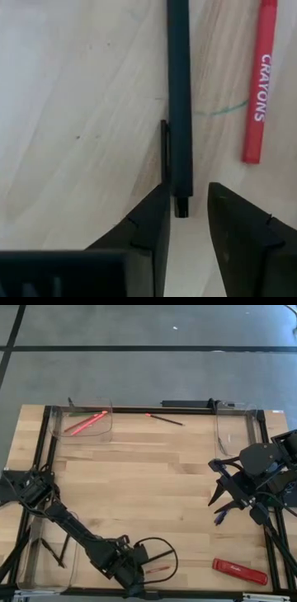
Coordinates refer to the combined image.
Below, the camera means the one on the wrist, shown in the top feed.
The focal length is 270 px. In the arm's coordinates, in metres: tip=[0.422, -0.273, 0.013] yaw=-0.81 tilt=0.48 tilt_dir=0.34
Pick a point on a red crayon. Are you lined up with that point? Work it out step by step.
Red crayon: at (261, 82)
Going straight down, the gripper lands at: (184, 196)
Error right in the image ~ 0.036 m
Error up in the image ~ 0.051 m
Image right, in the arm's axes = (cos(yaw), sin(yaw)) = (cos(-0.81), sin(-0.81)) = (0.689, -0.724)
Image up, in the arm's axes = (-sin(yaw), cos(yaw)) = (0.724, 0.689)
Move = error right * image right + error up * image up = 0.036 * (0.689, -0.724) + 0.051 * (0.724, 0.689) = (0.062, 0.009) m
Goal = tip + move = (0.422, -0.273) + (0.062, 0.009) = (0.484, -0.264) m
Distance to move = sqrt(0.062**2 + 0.009**2) = 0.063 m
Lined up (within 0.02 m)? 0.063 >= 0.02, so no
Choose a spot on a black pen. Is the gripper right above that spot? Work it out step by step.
Black pen: at (179, 91)
Going straight down, the gripper lands at: (184, 196)
Error right in the image ~ -0.003 m
Error up in the image ~ 0.045 m
Image right, in the arm's axes = (cos(yaw), sin(yaw)) = (cos(-0.81), sin(-0.81)) = (0.689, -0.724)
Image up, in the arm's axes = (-sin(yaw), cos(yaw)) = (0.724, 0.689)
Move = error right * image right + error up * image up = -0.003 * (0.689, -0.724) + 0.045 * (0.724, 0.689) = (0.031, 0.033) m
Goal = tip + move = (0.422, -0.273) + (0.031, 0.033) = (0.453, -0.240) m
Distance to move = sqrt(0.031**2 + 0.033**2) = 0.045 m
Lined up (within 0.02 m)? 0.045 >= 0.02, so no
